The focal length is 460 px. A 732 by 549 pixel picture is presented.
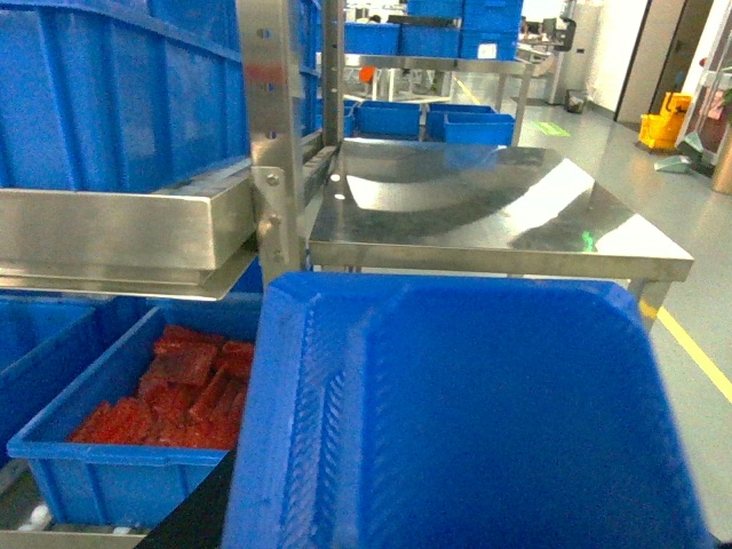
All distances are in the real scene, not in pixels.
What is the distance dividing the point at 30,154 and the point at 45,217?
55 mm

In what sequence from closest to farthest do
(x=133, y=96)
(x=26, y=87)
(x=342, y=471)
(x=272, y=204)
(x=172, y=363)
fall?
(x=342, y=471) → (x=26, y=87) → (x=133, y=96) → (x=272, y=204) → (x=172, y=363)

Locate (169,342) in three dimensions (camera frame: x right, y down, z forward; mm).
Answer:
(-470, 128, 1045)

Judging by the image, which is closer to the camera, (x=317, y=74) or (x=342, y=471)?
(x=342, y=471)

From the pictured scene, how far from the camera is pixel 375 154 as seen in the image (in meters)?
1.085

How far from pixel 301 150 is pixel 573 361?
1.721 feet

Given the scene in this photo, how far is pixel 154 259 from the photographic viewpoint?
1.409 ft

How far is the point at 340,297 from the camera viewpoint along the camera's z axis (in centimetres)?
9.0

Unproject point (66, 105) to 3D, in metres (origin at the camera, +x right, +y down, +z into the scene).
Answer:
(-0.261, -0.152, 0.387)

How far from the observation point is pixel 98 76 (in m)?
0.393

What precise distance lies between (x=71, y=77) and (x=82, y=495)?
2.023 feet

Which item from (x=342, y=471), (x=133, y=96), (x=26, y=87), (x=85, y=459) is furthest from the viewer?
(x=85, y=459)

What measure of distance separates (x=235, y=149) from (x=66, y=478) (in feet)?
1.852

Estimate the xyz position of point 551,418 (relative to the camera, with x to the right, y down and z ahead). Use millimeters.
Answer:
(26, 20, 68)

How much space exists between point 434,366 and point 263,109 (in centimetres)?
48.5

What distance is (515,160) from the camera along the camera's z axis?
3.595 feet

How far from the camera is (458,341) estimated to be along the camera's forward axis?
0.248ft

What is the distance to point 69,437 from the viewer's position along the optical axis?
0.753 metres

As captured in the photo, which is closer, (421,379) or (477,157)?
(421,379)

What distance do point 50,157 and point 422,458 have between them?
0.470 m

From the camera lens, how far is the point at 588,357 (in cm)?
7.2

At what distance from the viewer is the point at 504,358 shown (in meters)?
0.073

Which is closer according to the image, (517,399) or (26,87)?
(517,399)
